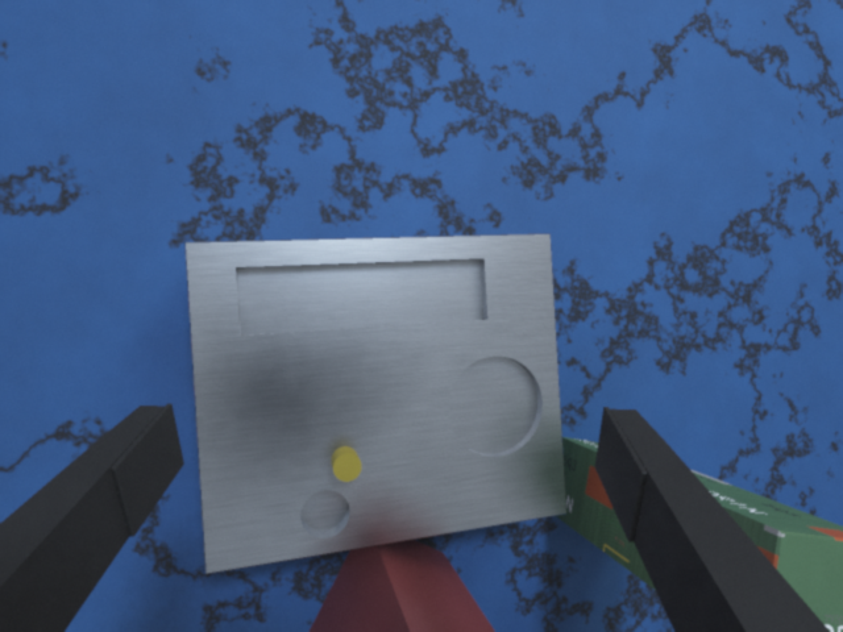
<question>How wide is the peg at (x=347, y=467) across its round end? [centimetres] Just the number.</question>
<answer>1.3</answer>
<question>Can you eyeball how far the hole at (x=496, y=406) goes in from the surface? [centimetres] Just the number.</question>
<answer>0.6</answer>
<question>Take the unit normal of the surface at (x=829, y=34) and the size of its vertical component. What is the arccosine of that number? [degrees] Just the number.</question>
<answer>0</answer>
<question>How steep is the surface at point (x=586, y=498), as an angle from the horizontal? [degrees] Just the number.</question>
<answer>90</answer>
